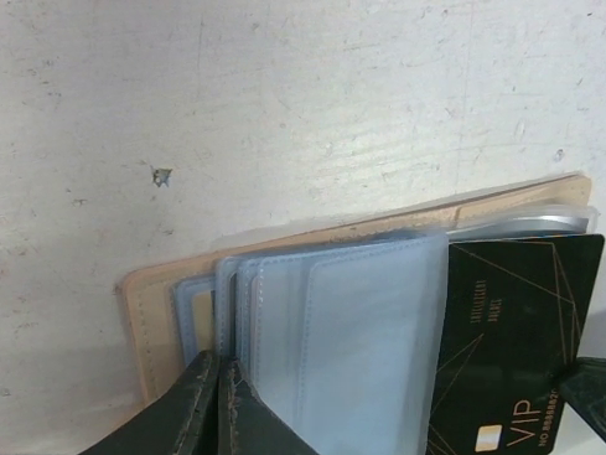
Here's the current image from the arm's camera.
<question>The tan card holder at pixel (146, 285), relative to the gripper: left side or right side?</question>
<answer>left</answer>
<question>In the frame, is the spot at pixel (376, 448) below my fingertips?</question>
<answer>yep</answer>
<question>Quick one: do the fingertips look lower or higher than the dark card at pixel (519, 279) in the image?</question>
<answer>lower</answer>
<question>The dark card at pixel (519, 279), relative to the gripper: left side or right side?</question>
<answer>right</answer>
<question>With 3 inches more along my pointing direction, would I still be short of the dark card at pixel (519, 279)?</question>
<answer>nope</answer>
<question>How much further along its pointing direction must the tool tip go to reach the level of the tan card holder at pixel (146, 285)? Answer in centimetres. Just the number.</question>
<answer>1.1</answer>
